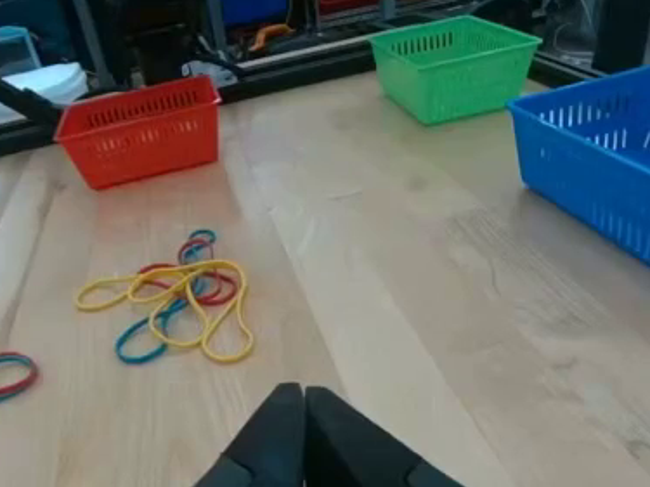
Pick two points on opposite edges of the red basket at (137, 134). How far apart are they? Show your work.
Actual size ≈ 13.8 cm
Opposite edges: (66, 151), (217, 114)
Apparent size = √((217 − 66)² + (151 − 114)²) = 155 px
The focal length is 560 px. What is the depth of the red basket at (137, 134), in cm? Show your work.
Depth = focal length × actual size / apparent size = 560 × 13.8 / 155 = 49.9 cm
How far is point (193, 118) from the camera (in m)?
0.495
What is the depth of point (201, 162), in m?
0.526
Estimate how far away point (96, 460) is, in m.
0.262
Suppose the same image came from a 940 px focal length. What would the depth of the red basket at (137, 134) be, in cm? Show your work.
Depth = focal length × actual size / apparent size = 940 × 13.8 / 155 = 83.7 cm
